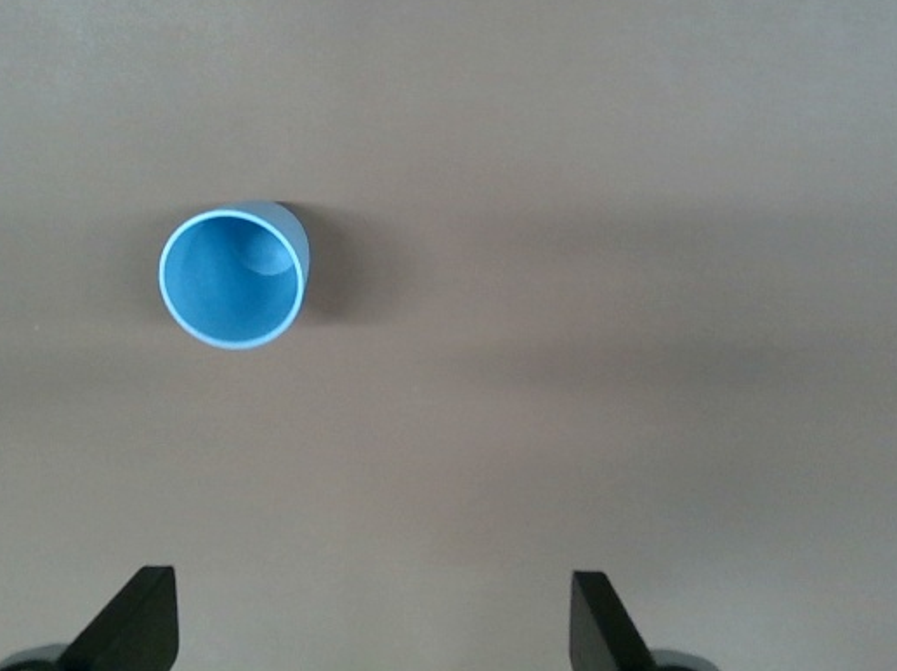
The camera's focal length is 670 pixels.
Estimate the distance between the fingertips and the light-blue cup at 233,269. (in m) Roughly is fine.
About 0.34 m.
